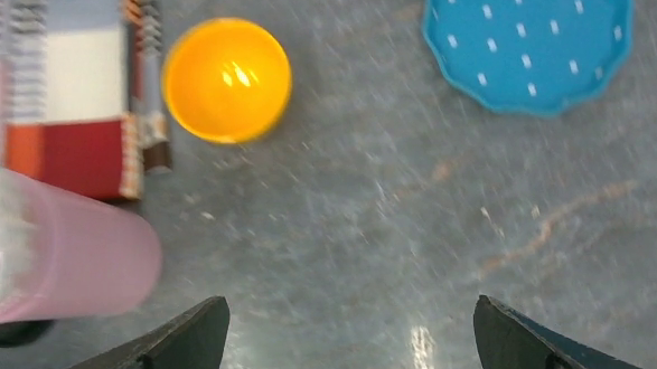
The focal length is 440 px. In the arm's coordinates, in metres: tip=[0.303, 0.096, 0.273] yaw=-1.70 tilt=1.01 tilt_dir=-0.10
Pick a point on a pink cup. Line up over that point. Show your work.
Pink cup: at (95, 251)
Going straight down, the gripper lands at: (368, 308)
Gap right in the image ~ -0.204 m
Gap up in the image ~ 0.045 m
Image right, in the arm's axes = (cos(yaw), sin(yaw)) = (cos(-1.70), sin(-1.70)) = (-0.129, -0.992)
Image up, in the arm's axes = (-sin(yaw), cos(yaw)) = (0.992, -0.129)
Move = gap right * image right + gap up * image up = -0.204 * (-0.129, -0.992) + 0.045 * (0.992, -0.129) = (0.071, 0.197) m
Target = tip + move = (0.303, 0.096) + (0.071, 0.197) = (0.374, 0.293) m
Distance to move = sqrt(0.071**2 + 0.197**2) = 0.209 m
Lined up to begin with (within 0.02 m)? 0.209 >= 0.02, so no
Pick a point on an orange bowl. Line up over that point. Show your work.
Orange bowl: at (227, 83)
Going straight down, the gripper lands at: (368, 308)
Gap right in the image ~ -0.130 m
Gap up in the image ~ 0.213 m
Image right, in the arm's axes = (cos(yaw), sin(yaw)) = (cos(-1.70), sin(-1.70)) = (-0.129, -0.992)
Image up, in the arm's axes = (-sin(yaw), cos(yaw)) = (0.992, -0.129)
Move = gap right * image right + gap up * image up = -0.130 * (-0.129, -0.992) + 0.213 * (0.992, -0.129) = (0.228, 0.101) m
Target = tip + move = (0.303, 0.096) + (0.228, 0.101) = (0.531, 0.197) m
Distance to move = sqrt(0.228**2 + 0.101**2) = 0.249 m
Lined up to begin with (within 0.02 m)? 0.249 >= 0.02, so no
